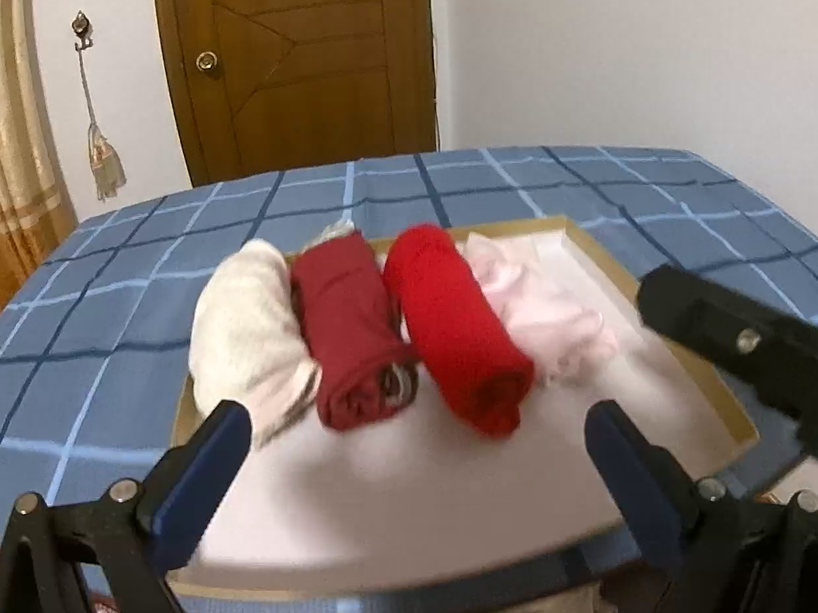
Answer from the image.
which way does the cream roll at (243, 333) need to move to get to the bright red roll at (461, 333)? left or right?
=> right
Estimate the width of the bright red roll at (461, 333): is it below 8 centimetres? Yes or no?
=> yes
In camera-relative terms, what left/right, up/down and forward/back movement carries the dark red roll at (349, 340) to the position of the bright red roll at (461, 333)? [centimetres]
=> right: 5.9, up: 0.5, back: 1.2
